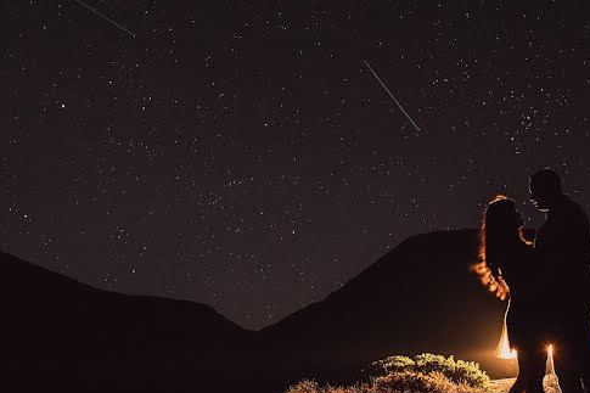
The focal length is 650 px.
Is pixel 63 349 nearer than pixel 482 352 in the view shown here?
No

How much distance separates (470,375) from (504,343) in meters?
7.27

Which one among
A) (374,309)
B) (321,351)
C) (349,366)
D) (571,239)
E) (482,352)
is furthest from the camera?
(374,309)

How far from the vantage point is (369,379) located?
1381 centimetres

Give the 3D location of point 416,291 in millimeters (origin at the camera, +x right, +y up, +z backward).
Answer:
(12133, -9382, -63995)

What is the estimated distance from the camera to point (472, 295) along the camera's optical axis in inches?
2323

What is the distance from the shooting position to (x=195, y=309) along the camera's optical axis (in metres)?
76.7

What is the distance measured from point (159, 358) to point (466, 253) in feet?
110

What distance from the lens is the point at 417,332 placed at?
55292 mm

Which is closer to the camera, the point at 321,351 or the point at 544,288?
the point at 544,288

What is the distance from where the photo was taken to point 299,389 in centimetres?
998

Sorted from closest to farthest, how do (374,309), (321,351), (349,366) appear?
1. (349,366)
2. (321,351)
3. (374,309)

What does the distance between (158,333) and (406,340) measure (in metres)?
25.4

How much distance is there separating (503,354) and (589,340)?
0.70m

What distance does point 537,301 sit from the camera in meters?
4.64

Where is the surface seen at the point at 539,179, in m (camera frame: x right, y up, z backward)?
(1.77, 0.12, -4.55)

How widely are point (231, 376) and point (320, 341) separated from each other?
82.1ft

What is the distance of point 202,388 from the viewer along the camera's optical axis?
107 ft

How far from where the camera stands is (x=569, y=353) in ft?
14.8

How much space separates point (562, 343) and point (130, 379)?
42309 millimetres

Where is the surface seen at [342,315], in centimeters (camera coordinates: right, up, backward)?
(488, -1181, -6526)

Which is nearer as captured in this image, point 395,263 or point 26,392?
point 26,392

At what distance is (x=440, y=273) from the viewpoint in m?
65.9
